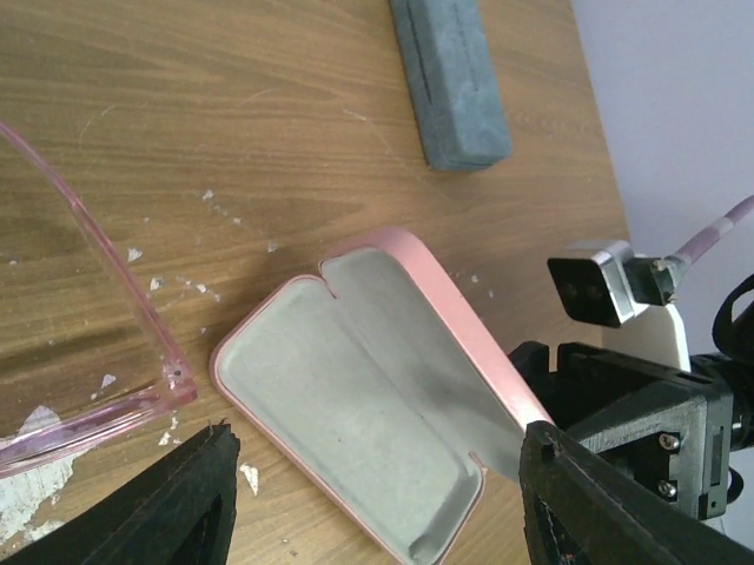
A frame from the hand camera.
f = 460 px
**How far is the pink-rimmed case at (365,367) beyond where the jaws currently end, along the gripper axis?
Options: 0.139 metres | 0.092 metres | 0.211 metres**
0.139 metres

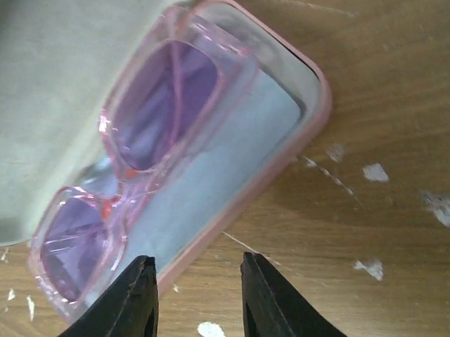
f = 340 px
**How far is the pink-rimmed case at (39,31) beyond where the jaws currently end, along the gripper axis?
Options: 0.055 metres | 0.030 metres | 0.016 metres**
0.055 metres

